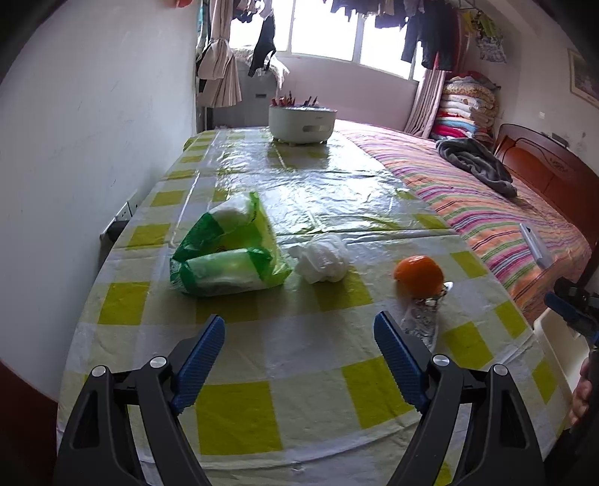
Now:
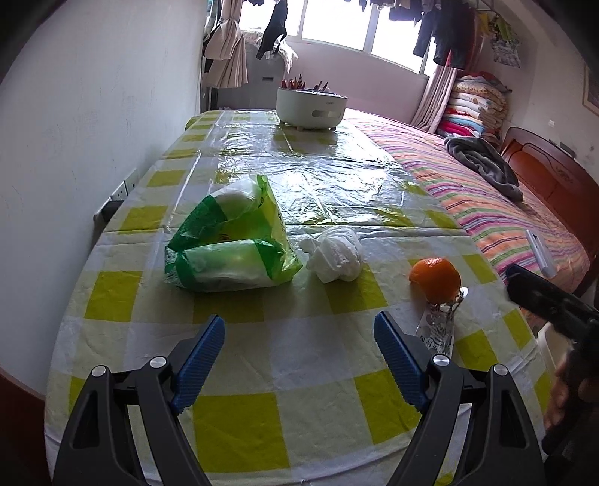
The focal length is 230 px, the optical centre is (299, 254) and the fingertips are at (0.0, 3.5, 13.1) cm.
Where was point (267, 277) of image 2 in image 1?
[260, 281]
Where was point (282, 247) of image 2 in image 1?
[271, 254]
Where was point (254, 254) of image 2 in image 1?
[247, 261]
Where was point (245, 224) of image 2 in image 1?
[240, 236]
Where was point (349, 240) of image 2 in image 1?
[333, 245]
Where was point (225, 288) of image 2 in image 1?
[222, 291]
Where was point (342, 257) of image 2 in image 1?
[325, 259]
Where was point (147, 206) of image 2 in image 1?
[151, 224]
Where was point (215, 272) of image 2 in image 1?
[213, 278]
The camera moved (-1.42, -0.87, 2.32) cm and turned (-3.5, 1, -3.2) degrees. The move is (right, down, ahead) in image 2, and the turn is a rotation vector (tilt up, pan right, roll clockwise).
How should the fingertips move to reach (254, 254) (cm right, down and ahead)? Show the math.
In image 1: (247, 261)
Lens distortion: small
Corrected for the turn = (247, 261) rotated by (3.5, -1, 3.2) degrees = (243, 244)
Disparity in x = 243 - 254 = -11 px
Pixels from centre = 243 - 299 = -56 px
Depth = (focal length * move right - pixels from centre * move ahead) / disparity = (230 * (-1.42) - (-56) * 2.32) / (-11) = (-326.6 - (-129.92)) / (-11) = -196.68 / (-11) = 17.9 cm
Right of the camera = (x - centre x) * depth / focal length = (254 - 299) * 17.9 / 230 = -3.5 cm
Down from the camera = (y - centre y) * depth / focal length = (254 - 254) * 17.9 / 230 = 0.0 cm
Offset = (right, down, depth) - fingertips = (-3.5, 0.0, 17.9) - (0.0, 3.5, 13.1) = (-3.5, -3.5, 4.8) cm
Is that point where the fingertips would close? no
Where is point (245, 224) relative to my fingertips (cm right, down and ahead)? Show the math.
In image 1: (240, 236)
Lens distortion: small
Corrected for the turn = (240, 236) rotated by (3.5, -1, 3.2) degrees = (237, 218)
Disparity in x = 237 - 245 = -8 px, too small to triangulate
Depth: about 21.9 cm
Right of the camera: about -5.3 cm
Down from the camera: about -2.8 cm
Offset = (right, down, depth) - fingertips = (-5.3, -2.8, 21.9) - (0.0, 3.5, 13.1) = (-5.3, -6.3, 8.8) cm
Is that point where the fingertips would close? no
